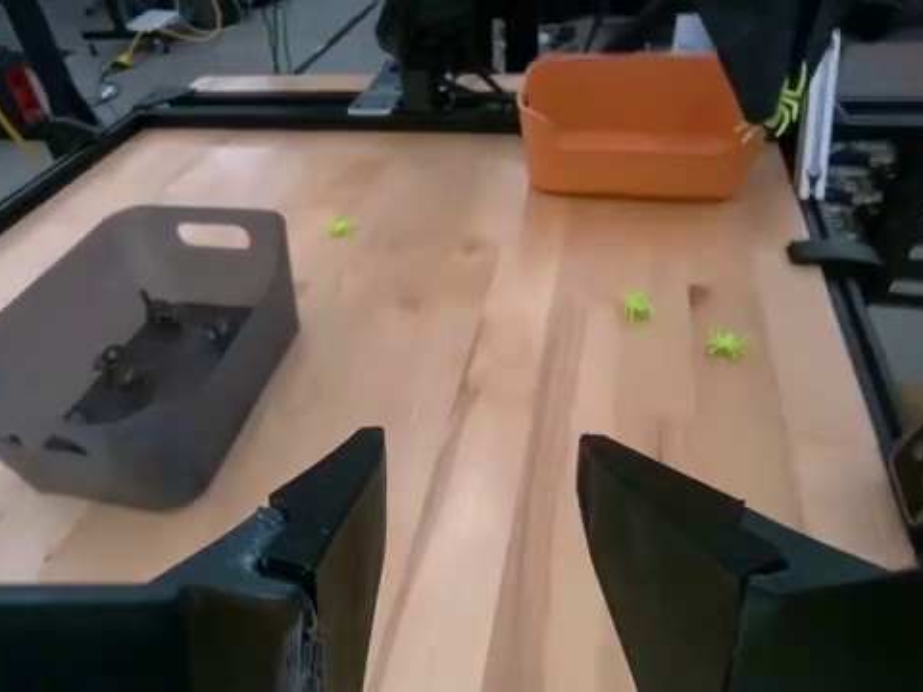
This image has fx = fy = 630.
Query: Looking down from my wrist, is the green spider at <727, 345> off to my left? (Y/N)
Result: N
Query: Distance, please: fingertips to the dark grey tray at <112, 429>. Use cm. No need to be exact. Digits only.
Result: 23
Query: How far forward is the green spider at <727, 345>, measured from the fingertips along where the gripper points? Use cm. No need to be exact. Digits only.
Result: 28
